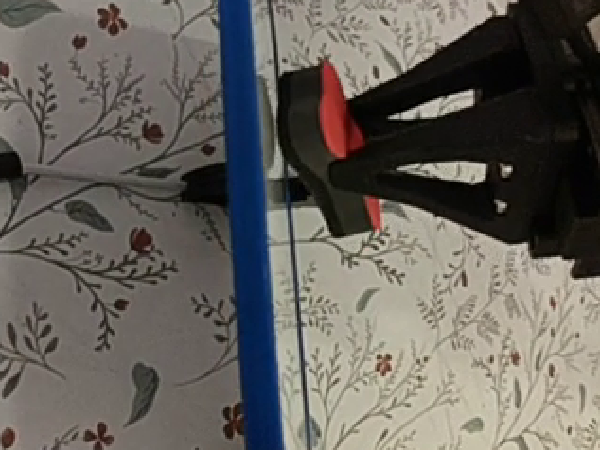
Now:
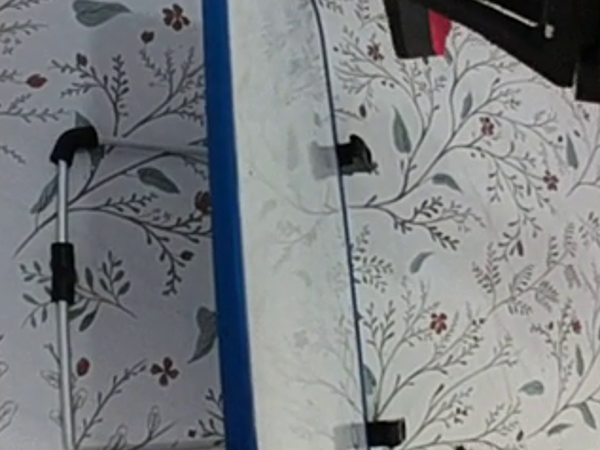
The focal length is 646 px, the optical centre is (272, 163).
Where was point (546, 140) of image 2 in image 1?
hidden
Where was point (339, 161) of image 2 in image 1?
[289, 195]
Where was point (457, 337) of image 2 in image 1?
[401, 378]
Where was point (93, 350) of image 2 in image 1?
[18, 418]
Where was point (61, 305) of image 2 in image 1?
out of view
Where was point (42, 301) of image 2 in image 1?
out of view
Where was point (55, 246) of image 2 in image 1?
out of view
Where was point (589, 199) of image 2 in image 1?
hidden
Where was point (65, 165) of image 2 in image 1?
out of view
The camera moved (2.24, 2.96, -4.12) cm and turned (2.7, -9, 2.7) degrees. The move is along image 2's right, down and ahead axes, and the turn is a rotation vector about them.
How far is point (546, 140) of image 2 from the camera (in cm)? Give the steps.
In image 1: hidden, so can't triangulate
Depth by eye ≈ 49.1 cm
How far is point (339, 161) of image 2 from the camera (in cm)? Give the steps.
In image 1: (289, 195)
Lens distortion: small
With the camera's turn undone = (289, 195) rotated by (-2.7, 9, -2.7) degrees = (394, 223)
Shift in y = 223 - 161 = 62 px
Pixels from centre = 223 - 163 = 60 px
Depth = (focal length * move down - pixels from centre * move ahead) / shift = (646 * 2.96 - 60 * (-4.12)) / 62 = (1912.16 - (-247.2)) / 62 = 2159.36 / 62 = 34.8 cm
